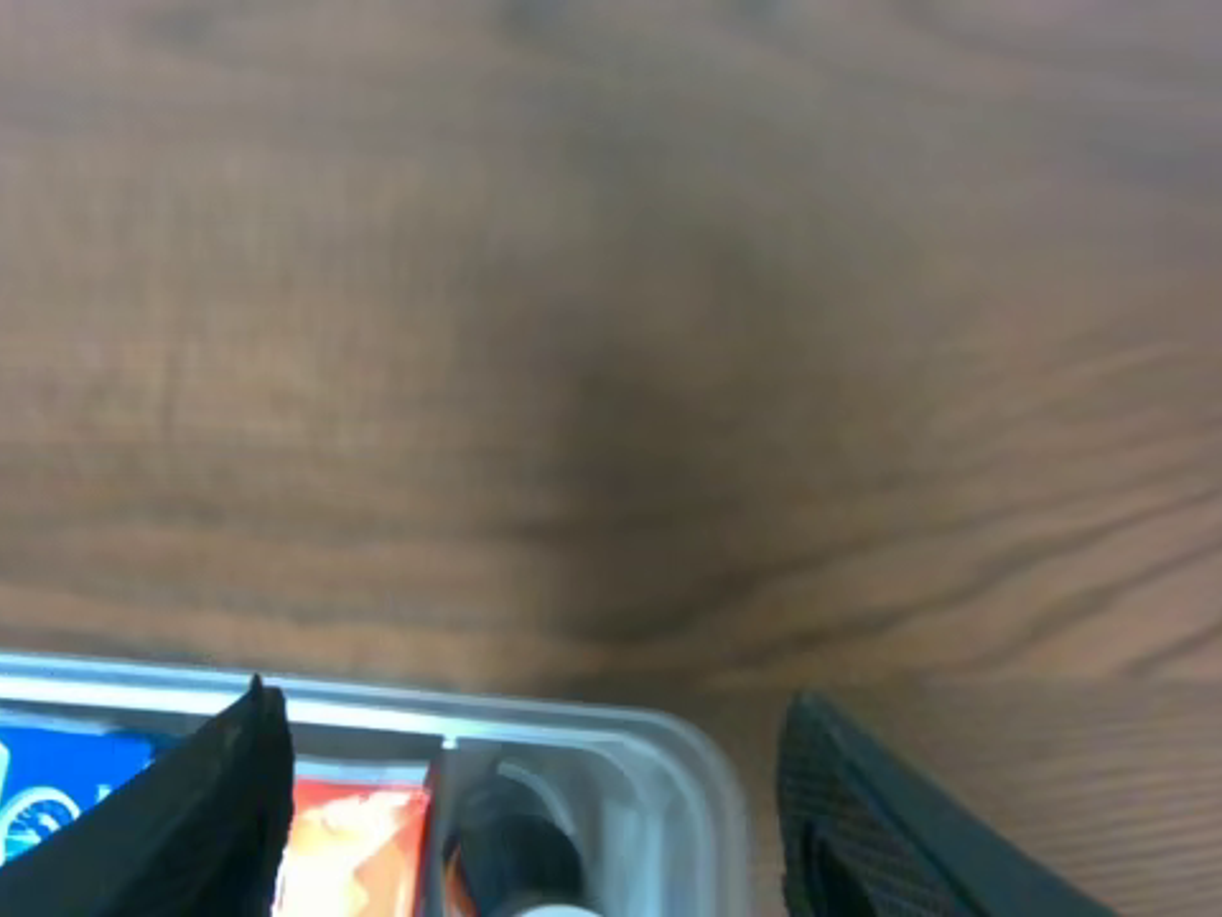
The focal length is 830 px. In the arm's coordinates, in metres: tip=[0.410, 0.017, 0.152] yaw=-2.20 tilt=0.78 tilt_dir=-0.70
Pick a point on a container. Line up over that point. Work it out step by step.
Container: pixel (630, 775)
Where the gripper would land: (508, 758)
Gap right in the image ~ 0.025 m
Gap up in the image ~ -0.003 m
Image right, in the arm's axes = (cos(yaw), sin(yaw)) = (cos(-2.20), sin(-2.20)) = (-0.589, -0.808)
Image up, in the arm's axes = (-sin(yaw), cos(yaw)) = (0.808, -0.589)
Move = gap right * image right + gap up * image up = 0.025 * (-0.589, -0.808) + (-0.003) * (0.808, -0.589) = (-0.017, -0.018) m
New position = tip + move = (0.410, 0.017) + (-0.017, -0.018) = (0.393, -0.001) m
Distance to move = sqrt((-0.017)**2 + (-0.018)**2) = 0.025 m
Already lined up (within 0.02 m)? 0.025 >= 0.02, so no
